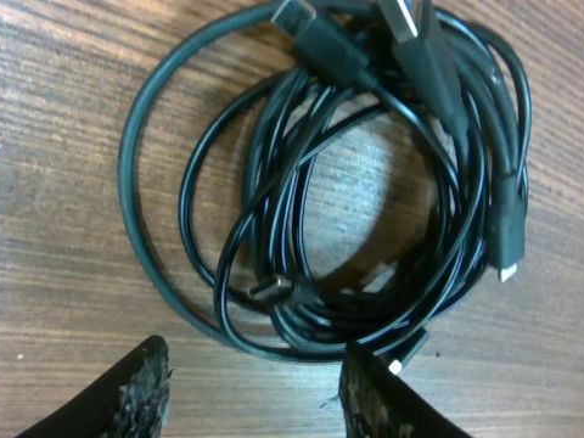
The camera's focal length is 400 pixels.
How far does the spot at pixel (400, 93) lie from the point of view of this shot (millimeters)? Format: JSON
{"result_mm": 114}
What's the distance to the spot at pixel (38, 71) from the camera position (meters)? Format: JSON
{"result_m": 0.086}
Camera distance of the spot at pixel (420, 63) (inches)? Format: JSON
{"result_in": 3.8}
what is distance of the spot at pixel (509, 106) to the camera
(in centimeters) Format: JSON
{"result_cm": 12.4}
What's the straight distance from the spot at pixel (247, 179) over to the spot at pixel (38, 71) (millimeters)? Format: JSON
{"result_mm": 58}
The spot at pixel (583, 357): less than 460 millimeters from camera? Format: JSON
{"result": true}
